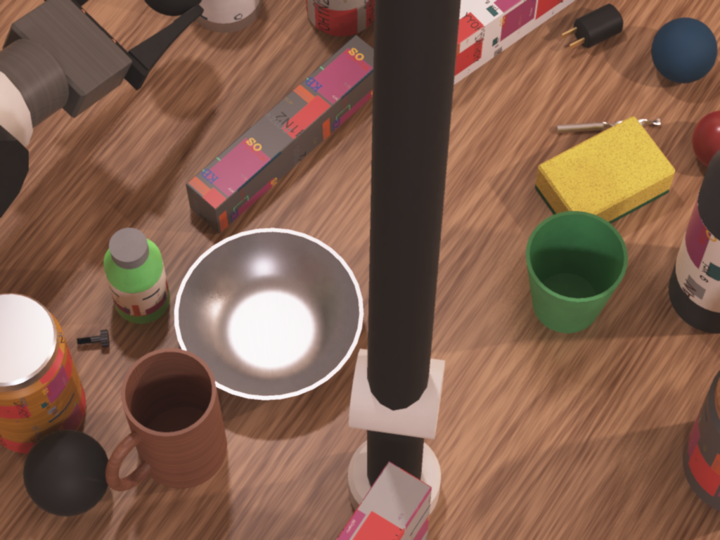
camera range to the charger seen at [596, 27]: 1.60 meters
the bolt seen at [96, 339] range from camera: 1.48 meters
spatial distance the spot at [302, 351] to the bolt seen at [96, 339]: 0.17 meters
the ball seen at [66, 472] depth (from camera): 1.38 meters
the spot at [105, 114] distance from lens: 1.59 meters
the charger seen at [596, 27]–the ball seen at [66, 472] distance: 0.60 meters
